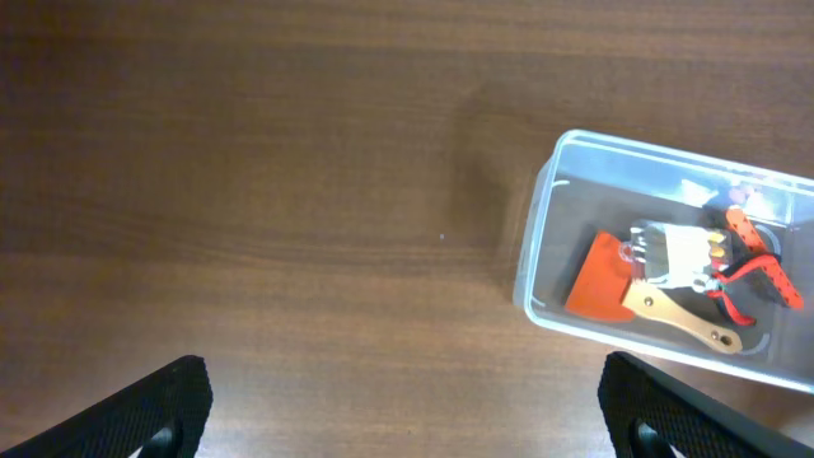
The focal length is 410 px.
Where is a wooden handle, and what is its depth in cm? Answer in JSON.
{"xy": [645, 300], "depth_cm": 44.2}
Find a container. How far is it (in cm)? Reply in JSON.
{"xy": [614, 180], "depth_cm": 45.1}
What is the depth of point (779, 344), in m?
0.449
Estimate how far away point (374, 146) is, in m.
0.487
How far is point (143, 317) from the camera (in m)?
0.465
